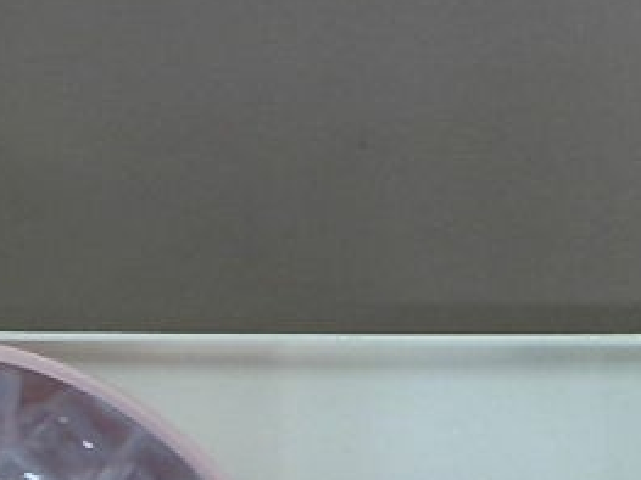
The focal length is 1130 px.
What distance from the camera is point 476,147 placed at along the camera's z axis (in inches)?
13.91

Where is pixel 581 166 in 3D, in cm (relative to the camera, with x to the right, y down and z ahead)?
(7.7, -2.3, 35.3)

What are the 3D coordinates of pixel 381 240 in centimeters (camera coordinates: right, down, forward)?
(1.8, 0.0, 35.4)

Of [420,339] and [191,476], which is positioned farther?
[420,339]

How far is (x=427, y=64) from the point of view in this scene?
0.35 metres

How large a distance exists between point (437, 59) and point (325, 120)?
0.128ft

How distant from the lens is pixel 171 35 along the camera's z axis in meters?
0.35

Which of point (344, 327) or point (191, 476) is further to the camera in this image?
point (344, 327)

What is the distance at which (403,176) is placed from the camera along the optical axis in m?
0.35

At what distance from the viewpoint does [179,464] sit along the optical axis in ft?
0.91

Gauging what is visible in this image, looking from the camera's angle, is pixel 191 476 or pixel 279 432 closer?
pixel 191 476

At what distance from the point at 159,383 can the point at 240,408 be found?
0.03 metres

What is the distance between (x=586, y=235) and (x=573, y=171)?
1.9cm

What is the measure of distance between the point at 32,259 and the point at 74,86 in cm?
5.7

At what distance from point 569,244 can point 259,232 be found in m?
0.09

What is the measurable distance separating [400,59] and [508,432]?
0.12 metres

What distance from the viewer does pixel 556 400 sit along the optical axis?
35.2cm

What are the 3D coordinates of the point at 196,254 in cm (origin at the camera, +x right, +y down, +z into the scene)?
(-3.9, 0.5, 35.5)

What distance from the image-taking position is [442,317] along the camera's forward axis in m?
0.35

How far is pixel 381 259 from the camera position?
35.4 cm

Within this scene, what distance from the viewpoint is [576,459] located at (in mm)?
352
